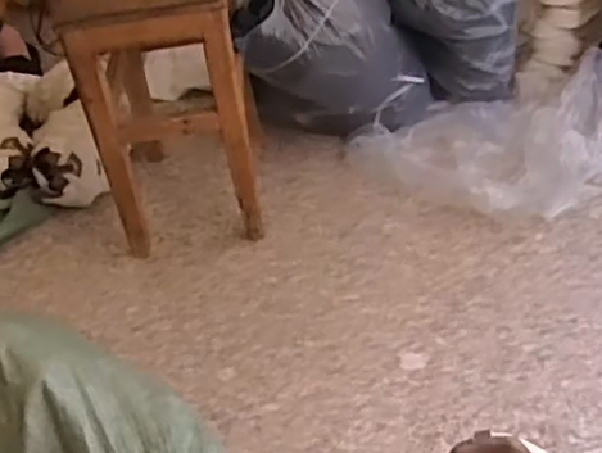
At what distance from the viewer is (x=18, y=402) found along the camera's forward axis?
2.678 feet

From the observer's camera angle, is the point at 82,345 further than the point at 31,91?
No

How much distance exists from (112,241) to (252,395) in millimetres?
438

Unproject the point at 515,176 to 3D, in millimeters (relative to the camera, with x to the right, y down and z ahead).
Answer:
(368, -86, 1382)

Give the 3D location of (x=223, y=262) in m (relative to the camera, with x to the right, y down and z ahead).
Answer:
(-0.121, 0.057, 1.284)

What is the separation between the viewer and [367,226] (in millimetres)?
1343

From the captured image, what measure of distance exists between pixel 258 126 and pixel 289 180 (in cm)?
17.2

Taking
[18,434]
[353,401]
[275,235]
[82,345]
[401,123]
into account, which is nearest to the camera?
[18,434]

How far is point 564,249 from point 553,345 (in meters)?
0.20

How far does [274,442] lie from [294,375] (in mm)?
105

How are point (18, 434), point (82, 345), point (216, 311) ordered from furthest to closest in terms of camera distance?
point (216, 311), point (82, 345), point (18, 434)

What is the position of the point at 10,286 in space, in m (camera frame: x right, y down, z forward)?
(-0.454, 0.094, 1.280)

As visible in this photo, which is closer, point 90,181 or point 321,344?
point 321,344

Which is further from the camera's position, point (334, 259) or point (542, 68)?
point (542, 68)

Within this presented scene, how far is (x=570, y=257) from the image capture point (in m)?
1.22

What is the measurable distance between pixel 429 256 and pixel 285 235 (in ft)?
0.77

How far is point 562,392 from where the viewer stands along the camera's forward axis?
103.0cm

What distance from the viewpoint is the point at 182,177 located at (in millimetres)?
1459

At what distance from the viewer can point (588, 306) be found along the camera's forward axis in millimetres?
1134

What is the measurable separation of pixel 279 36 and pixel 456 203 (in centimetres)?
40.0

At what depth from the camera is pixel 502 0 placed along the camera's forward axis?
144.0 cm

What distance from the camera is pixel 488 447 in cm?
64.9

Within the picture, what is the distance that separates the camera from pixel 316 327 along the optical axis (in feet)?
3.78
